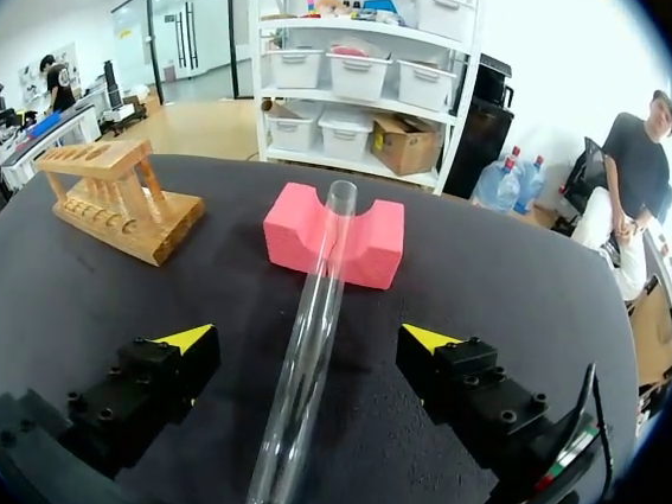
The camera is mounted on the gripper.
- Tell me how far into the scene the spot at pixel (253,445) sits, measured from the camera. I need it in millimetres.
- Its depth is about 90 mm.
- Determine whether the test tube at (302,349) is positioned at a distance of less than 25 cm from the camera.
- Yes.
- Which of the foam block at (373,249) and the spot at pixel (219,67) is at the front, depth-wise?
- Should be the foam block at (373,249).
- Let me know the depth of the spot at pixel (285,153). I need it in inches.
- Maybe 57.1 in.
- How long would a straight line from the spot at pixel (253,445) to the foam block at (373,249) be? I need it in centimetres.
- roughly 12.1 cm
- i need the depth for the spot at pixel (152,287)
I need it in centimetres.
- Roughly 13.9 cm from the viewpoint.
